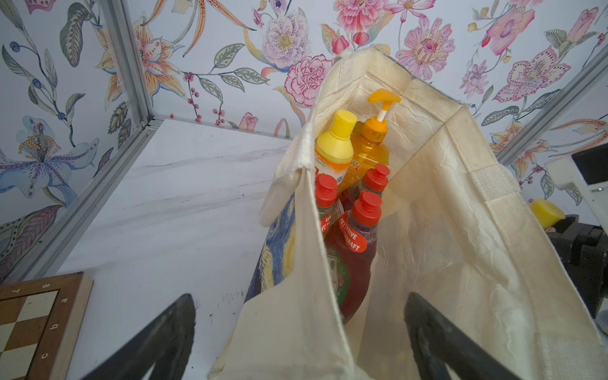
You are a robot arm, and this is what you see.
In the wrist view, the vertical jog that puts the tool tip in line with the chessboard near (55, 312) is 13.7cm down.
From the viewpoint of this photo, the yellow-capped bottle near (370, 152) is 31.9cm away.
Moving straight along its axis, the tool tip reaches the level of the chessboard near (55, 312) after 9.0cm.
